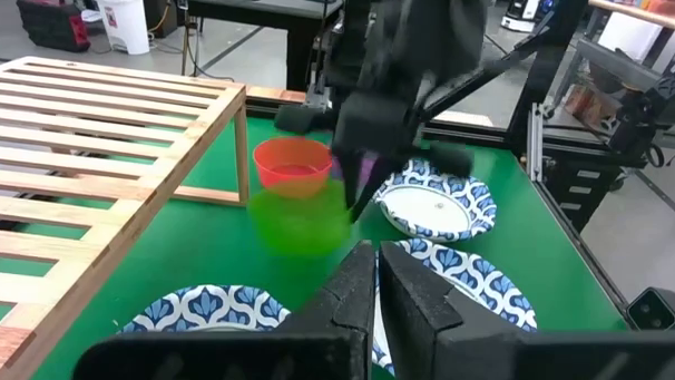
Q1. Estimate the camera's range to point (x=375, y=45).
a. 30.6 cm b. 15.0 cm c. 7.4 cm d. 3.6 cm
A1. a. 30.6 cm

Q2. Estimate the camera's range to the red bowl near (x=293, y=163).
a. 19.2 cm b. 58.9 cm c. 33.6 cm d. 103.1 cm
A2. b. 58.9 cm

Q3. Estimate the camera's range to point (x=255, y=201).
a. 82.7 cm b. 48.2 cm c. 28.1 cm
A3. b. 48.2 cm

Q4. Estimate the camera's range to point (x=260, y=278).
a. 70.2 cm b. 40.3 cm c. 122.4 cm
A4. b. 40.3 cm

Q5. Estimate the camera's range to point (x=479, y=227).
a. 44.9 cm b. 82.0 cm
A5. a. 44.9 cm

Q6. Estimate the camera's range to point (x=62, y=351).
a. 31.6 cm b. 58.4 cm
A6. a. 31.6 cm

